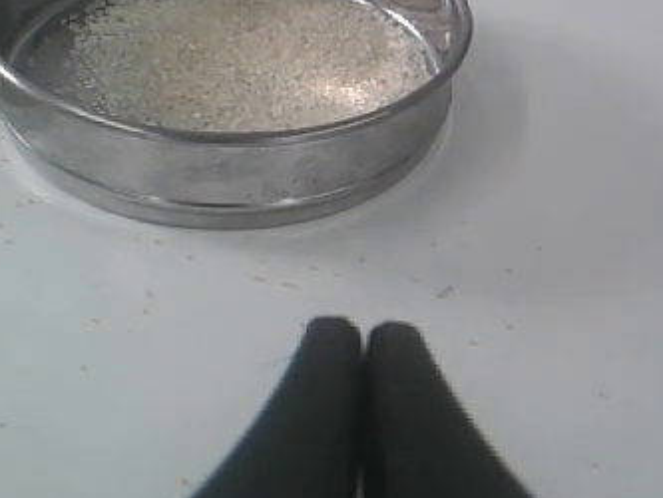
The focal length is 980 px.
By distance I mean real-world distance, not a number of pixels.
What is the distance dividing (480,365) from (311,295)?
0.06m

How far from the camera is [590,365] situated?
338mm

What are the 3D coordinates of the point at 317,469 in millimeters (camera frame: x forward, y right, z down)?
(85, -1, 18)

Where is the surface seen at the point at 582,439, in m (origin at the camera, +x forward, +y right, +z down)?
(0.316, 0.079, 0.059)

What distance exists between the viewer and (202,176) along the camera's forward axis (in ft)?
1.15

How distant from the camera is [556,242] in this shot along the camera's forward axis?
15.03 inches

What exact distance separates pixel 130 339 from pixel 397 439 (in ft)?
0.83

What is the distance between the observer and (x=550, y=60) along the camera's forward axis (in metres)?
0.48

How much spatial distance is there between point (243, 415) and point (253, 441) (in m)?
0.23

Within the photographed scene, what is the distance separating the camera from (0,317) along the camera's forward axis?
13.26 inches

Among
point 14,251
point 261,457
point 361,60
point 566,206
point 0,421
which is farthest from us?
point 361,60

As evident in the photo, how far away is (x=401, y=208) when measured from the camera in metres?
0.39

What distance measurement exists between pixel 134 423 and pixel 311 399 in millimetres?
224

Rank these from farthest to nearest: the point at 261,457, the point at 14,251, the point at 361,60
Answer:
1. the point at 361,60
2. the point at 14,251
3. the point at 261,457

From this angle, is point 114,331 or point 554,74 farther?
point 554,74

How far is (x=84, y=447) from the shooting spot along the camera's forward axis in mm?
303

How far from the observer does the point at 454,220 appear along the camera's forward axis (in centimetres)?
38.8

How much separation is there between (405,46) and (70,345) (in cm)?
21.9

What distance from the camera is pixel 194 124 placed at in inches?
16.12

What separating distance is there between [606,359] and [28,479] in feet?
0.61

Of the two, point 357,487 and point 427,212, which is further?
point 427,212

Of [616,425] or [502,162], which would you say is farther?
[502,162]

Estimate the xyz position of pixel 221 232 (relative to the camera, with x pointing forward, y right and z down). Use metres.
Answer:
(0.373, -0.041, -0.007)
